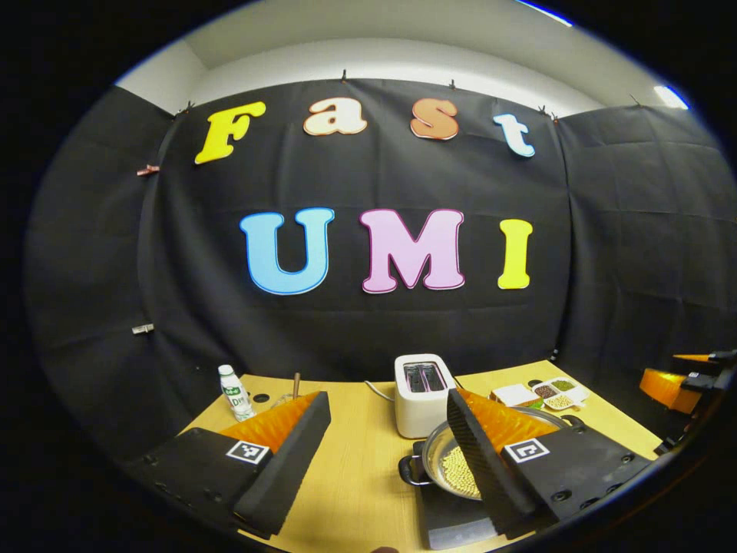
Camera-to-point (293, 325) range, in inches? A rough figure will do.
33
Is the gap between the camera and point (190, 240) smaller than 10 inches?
No
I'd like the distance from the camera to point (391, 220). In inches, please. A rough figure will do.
32
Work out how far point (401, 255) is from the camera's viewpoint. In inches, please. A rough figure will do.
33
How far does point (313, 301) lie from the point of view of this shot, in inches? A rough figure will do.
33
